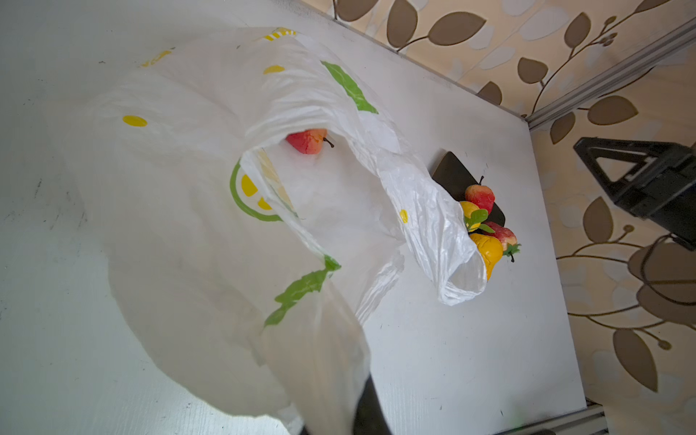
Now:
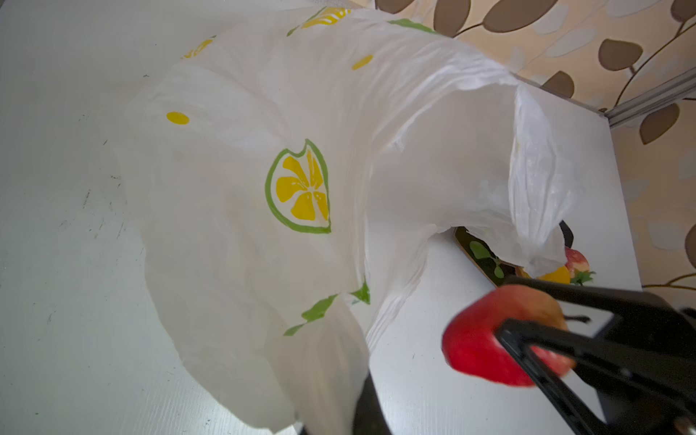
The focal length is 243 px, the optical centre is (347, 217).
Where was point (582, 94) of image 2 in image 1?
[508, 102]
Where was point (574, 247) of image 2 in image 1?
[506, 226]
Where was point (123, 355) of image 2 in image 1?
[92, 348]
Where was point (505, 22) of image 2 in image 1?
[446, 37]
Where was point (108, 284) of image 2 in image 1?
[70, 277]
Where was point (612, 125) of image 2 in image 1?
[531, 128]
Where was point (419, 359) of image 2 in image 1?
[385, 328]
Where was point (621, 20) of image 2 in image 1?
[531, 43]
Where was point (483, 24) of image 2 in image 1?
[428, 37]
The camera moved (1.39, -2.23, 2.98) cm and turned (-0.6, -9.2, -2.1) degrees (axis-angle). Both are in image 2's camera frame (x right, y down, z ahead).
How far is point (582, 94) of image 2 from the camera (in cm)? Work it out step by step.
Same point in image 1: (508, 102)
Lens distortion: small
Without the rotation = (508, 102) rotated by (0.6, 9.2, 2.1) degrees = (578, 90)
Shift in x = 578 − 582 = -4 px, too small to triangulate
Estimated depth ≈ 59.7 cm
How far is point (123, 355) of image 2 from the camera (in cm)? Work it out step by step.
Same point in image 1: (92, 348)
Lens distortion: small, but non-square pixels can throw off triangulation
Estimated depth ≈ 24.7 cm
